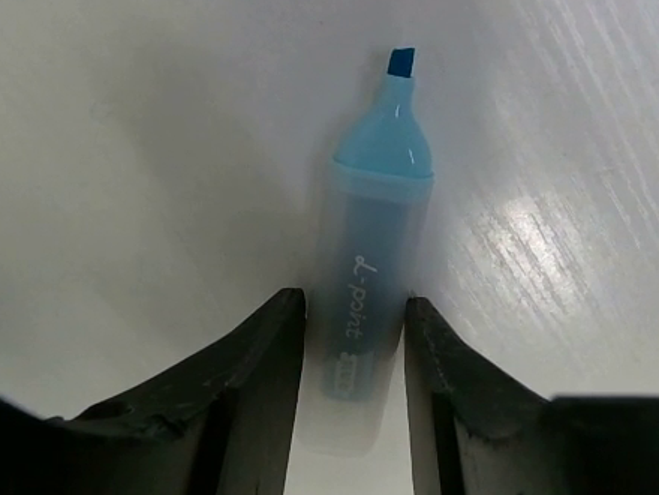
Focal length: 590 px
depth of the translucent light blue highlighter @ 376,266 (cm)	14.2
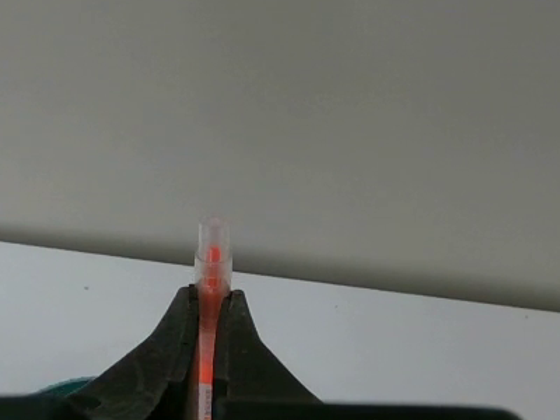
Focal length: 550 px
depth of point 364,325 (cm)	40.1
